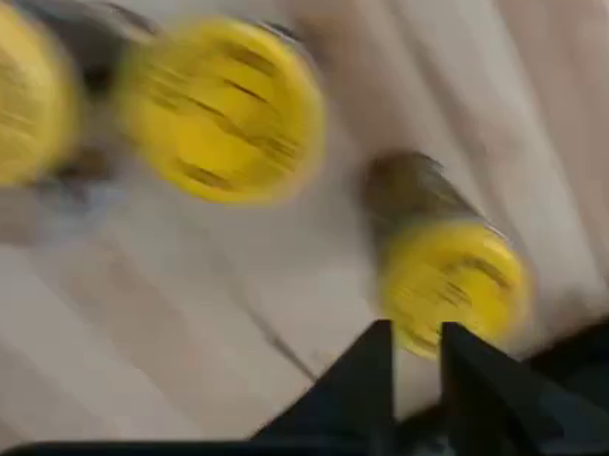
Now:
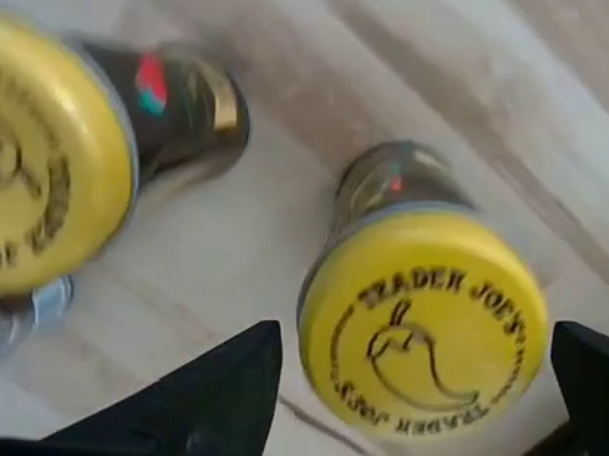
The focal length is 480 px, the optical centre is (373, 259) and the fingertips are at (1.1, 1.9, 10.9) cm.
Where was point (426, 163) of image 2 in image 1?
[446, 179]
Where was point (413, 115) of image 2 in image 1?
[436, 137]
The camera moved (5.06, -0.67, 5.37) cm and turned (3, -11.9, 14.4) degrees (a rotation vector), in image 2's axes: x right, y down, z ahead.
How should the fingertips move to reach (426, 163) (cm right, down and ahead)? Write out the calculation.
Same point in image 1: (446, 179)
Lens distortion: small
Corrected for the turn = (446, 179) rotated by (-3, 11.9, -14.4) degrees = (530, 172)
Shift in x = 530 − 426 = 104 px
Pixels from centre = 530 − 373 = 157 px
Depth = (focal length × move right − pixels from centre × move ahead) ÷ shift = (480 × 5.06 − 157 × 5.37) ÷ 104 = (2428.8 − 843.09) ÷ 104 = 1585.71 ÷ 104 = 15.2 cm
Right of the camera = (x − centre x) × depth ÷ focal length = (426 − 373) × 15.2 ÷ 480 = 1.7 cm
Down from the camera = (y − centre y) × depth ÷ focal length = (163 − 259) × 15.2 ÷ 480 = -3.0 cm
From the fingertips = (right, down, depth) − fingertips = (1.7, -3.0, 15.2) − (1.1, 1.9, 10.9) = (0.6, -4.9, 4.3) cm
Between the fingers? no
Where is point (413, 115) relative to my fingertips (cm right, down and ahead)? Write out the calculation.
Same point in image 1: (436, 137)
Lens distortion: small
Corrected for the turn = (436, 137) rotated by (-3, 11.9, -14.4) degrees = (508, 134)
Shift in x = 508 − 413 = 95 px
Pixels from centre = 508 − 373 = 135 px
Depth = (focal length × move right − pixels from centre × move ahead) ÷ shift = (480 × 5.06 − 135 × 5.37) ÷ 95 = (2428.8 − 724.95) ÷ 95 = 1703.85 ÷ 95 = 17.9 cm
Right of the camera = (x − centre x) × depth ÷ focal length = (413 − 373) × 17.9 ÷ 480 = 1.5 cm
Down from the camera = (y − centre y) × depth ÷ focal length = (115 − 259) × 17.9 ÷ 480 = -5.4 cm
From the fingertips = (right, down, depth) − fingertips = (1.5, -5.4, 17.9) − (1.1, 1.9, 10.9) = (0.4, -7.3, 7.0) cm
Between the fingers? no
